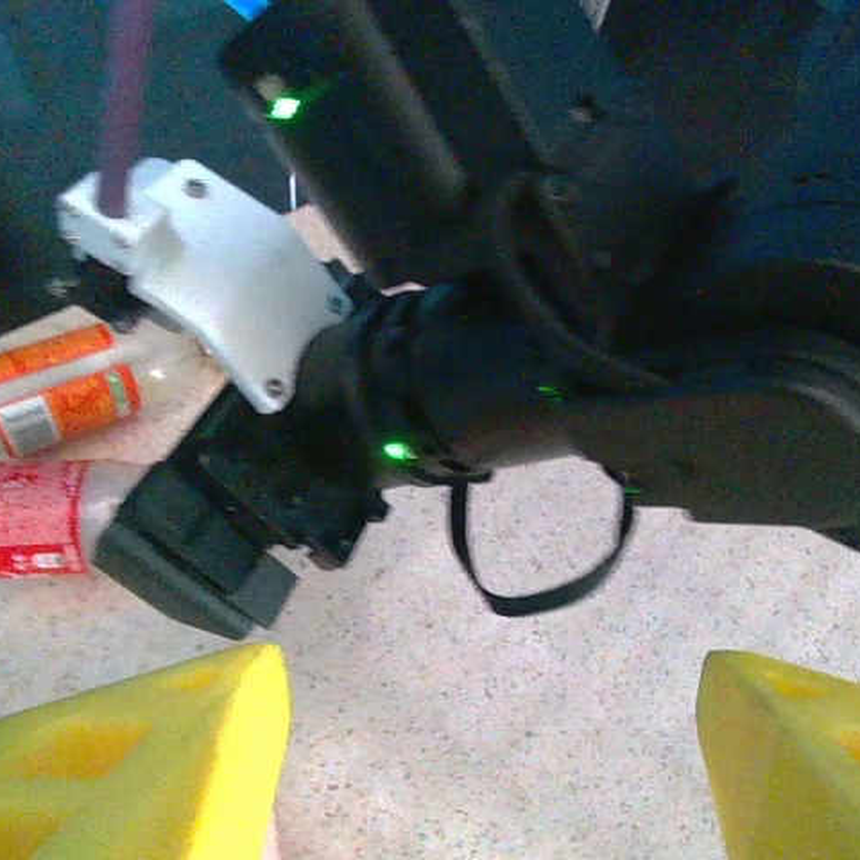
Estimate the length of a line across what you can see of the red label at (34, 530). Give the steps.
Physical span ≈ 5.8 cm
Opposite edges: (34, 463), (34, 576)
Span in pixels = 576 - 463 = 113 px
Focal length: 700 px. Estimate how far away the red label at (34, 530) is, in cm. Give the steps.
Distance = focal length * physical span / span in pixels = 700 * 5.8 / 113 = 35.9 cm
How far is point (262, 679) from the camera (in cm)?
8.4
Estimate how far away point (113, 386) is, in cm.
40.6
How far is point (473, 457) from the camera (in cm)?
18.6
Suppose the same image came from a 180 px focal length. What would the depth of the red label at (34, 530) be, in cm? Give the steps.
Distance = focal length * physical span / span in pixels = 180 * 5.8 / 113 = 9.2 cm
